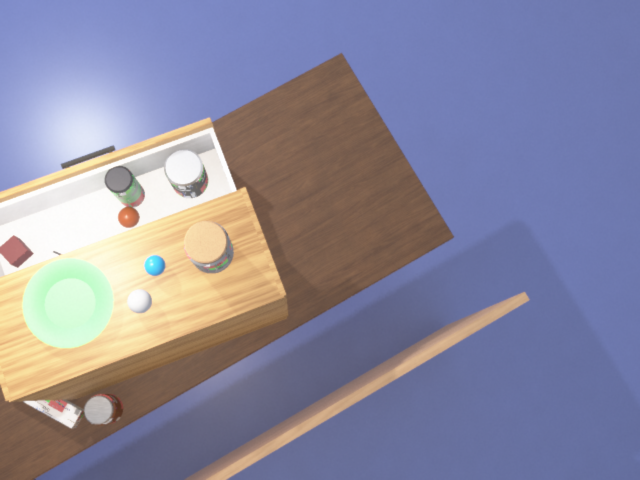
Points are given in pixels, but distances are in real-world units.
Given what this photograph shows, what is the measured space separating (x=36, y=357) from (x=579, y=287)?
5.945 feet

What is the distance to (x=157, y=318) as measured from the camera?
4.921 feet

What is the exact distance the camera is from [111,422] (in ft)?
6.097

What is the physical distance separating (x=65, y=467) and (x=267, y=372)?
0.677 metres

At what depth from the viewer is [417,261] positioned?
2.703 metres

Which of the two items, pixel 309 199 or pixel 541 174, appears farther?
pixel 541 174

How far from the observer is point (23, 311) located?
1479mm

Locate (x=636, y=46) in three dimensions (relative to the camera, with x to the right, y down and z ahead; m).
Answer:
(1.078, -0.659, 2.855)

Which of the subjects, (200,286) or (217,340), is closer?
(200,286)

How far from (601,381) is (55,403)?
5.498 ft

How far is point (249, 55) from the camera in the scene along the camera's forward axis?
281.0 centimetres

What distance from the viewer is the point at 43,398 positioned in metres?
1.629

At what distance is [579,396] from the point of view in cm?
264.1

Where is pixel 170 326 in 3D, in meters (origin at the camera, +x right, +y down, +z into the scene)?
(-0.267, 0.155, 1.498)

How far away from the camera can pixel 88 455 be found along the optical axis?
256.7 centimetres

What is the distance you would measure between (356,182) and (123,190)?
25.77 inches

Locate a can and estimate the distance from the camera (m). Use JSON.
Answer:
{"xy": [186, 173], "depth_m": 1.585}

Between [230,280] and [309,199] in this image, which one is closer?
[230,280]
